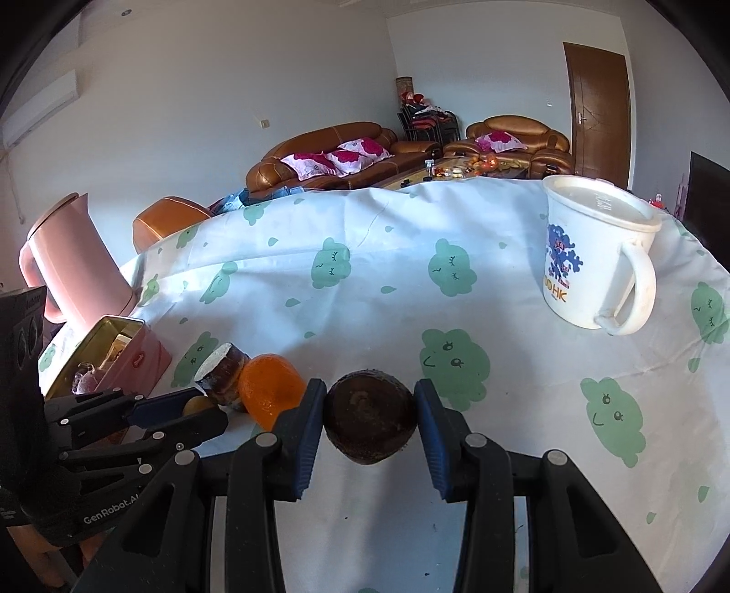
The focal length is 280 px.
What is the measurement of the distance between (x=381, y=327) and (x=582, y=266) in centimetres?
15.3

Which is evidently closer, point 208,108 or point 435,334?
point 435,334

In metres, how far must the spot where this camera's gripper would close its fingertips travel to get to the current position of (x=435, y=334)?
0.082

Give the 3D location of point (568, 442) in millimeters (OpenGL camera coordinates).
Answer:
(110, -70, -113)

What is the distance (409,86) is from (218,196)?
3273 millimetres

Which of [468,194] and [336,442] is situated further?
[468,194]

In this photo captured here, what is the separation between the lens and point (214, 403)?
0.153 meters

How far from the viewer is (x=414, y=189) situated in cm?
28.8

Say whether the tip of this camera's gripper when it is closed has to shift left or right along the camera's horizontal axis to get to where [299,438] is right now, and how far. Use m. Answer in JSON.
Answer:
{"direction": "left", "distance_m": 0.023}

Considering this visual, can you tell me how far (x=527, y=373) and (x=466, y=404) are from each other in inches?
1.83

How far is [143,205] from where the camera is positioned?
164.5cm

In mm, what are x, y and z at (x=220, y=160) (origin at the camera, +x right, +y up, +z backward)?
(-1363, 1421, -2035)

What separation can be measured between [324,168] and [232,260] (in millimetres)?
2157

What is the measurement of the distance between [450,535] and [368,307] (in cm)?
17.6

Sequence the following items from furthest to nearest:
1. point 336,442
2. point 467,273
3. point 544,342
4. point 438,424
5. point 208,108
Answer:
point 208,108 > point 467,273 > point 544,342 > point 336,442 > point 438,424

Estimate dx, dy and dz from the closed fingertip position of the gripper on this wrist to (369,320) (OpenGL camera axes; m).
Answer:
(0.000, 0.031, -0.087)

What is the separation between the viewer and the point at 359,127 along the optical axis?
9.203 ft

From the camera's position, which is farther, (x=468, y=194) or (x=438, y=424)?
(x=468, y=194)

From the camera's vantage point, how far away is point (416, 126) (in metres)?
3.150

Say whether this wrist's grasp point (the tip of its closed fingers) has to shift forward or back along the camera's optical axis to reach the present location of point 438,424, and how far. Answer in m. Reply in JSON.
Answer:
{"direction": "back", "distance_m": 0.043}

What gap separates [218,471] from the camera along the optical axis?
6.4 centimetres

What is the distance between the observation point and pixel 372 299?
0.779ft

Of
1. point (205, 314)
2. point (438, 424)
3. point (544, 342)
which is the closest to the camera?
point (438, 424)

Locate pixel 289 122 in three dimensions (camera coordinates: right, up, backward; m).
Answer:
(-0.835, 2.036, -2.387)

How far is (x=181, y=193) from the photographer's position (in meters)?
1.878

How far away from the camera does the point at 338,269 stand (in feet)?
0.924
